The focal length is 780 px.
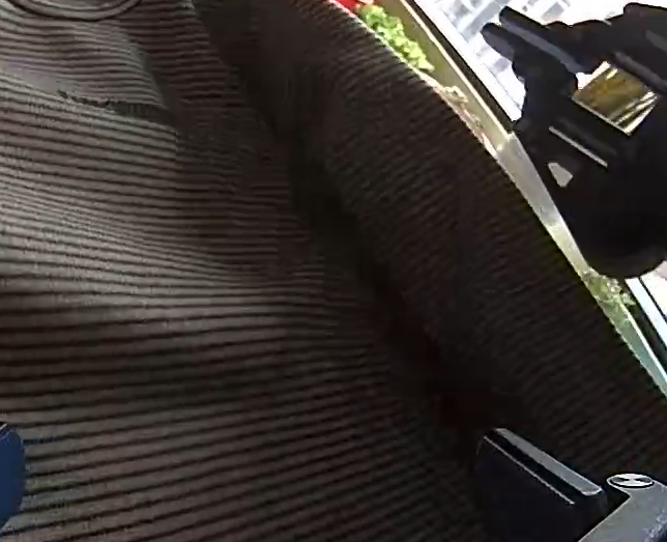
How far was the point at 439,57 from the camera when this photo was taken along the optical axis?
2.565m

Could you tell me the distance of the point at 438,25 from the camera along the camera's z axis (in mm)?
2756

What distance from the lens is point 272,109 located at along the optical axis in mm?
295

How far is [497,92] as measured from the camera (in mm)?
2550

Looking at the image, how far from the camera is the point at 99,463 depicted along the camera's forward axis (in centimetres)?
15.7

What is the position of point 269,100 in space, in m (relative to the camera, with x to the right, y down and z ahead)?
(-0.024, -0.066, 0.297)

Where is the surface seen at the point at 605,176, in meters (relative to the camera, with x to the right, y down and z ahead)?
(0.107, -0.036, 0.289)

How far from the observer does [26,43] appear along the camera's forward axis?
0.729 ft

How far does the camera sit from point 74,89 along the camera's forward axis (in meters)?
0.225

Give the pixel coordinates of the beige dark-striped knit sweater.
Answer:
[57, 189]

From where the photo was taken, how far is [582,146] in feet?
0.982
